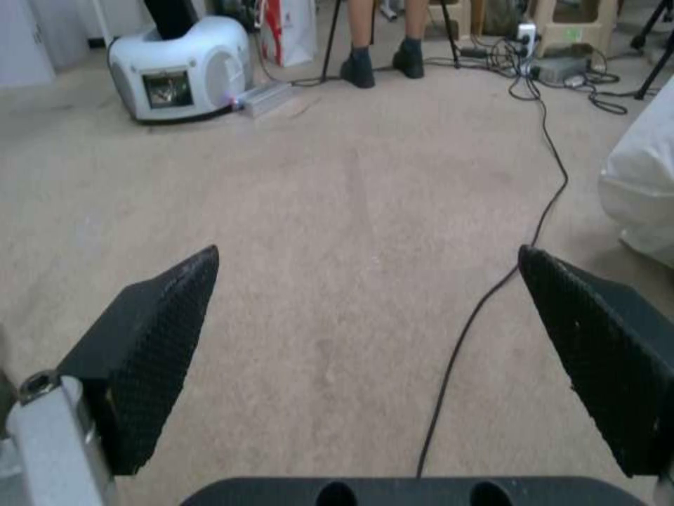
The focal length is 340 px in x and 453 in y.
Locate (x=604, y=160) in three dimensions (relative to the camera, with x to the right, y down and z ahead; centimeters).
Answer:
(83.6, -22.4, 106.6)

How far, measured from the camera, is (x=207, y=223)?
91.6 centimetres

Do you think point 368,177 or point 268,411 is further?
point 368,177

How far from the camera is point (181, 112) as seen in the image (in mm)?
1386

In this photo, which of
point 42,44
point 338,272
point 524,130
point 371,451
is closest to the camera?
point 371,451

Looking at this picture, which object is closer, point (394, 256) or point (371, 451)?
point (371, 451)

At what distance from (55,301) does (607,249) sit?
4.042ft

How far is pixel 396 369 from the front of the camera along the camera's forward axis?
0.590 m

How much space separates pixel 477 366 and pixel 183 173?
38.17 inches

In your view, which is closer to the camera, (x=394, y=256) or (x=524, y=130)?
(x=394, y=256)

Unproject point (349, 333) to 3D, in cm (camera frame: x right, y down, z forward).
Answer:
(2.2, 11.0, 64.7)

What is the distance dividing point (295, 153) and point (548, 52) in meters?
1.372

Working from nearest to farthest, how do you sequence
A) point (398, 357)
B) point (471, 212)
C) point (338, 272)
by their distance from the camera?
point (398, 357) → point (338, 272) → point (471, 212)

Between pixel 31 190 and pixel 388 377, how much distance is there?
1.213 metres

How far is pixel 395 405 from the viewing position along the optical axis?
0.545m

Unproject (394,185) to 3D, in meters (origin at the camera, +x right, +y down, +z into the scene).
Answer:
(0.167, -0.154, 1.011)

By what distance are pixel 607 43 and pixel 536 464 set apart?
181.5cm

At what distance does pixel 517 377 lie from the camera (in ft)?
1.858

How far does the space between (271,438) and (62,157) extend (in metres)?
1.251

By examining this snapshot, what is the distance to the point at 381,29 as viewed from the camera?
2488 millimetres

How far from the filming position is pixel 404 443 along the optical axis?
1.649ft

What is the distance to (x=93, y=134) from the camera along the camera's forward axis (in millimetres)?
1372

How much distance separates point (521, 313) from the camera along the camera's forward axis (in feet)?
2.169
